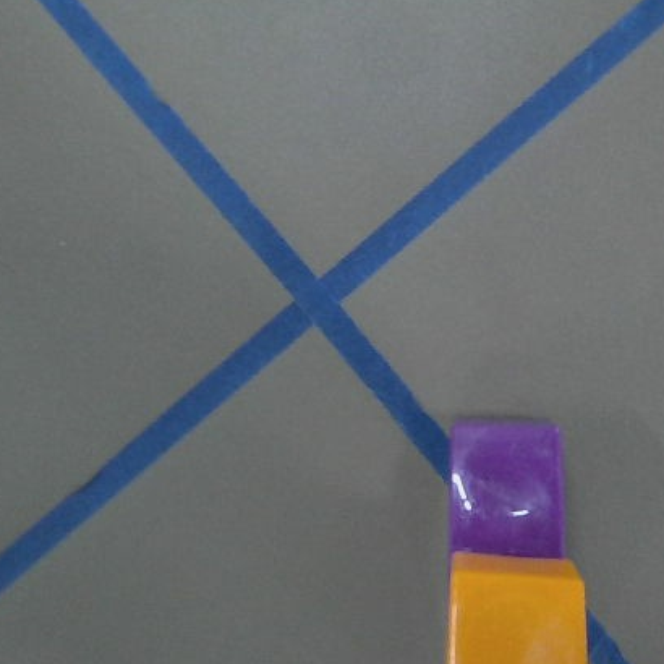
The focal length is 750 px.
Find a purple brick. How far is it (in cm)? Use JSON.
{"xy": [504, 485], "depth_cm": 20.4}
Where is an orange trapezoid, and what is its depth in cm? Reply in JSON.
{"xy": [517, 659], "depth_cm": 16.7}
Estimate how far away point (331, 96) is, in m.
0.233
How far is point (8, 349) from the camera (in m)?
0.244
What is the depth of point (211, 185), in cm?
23.7
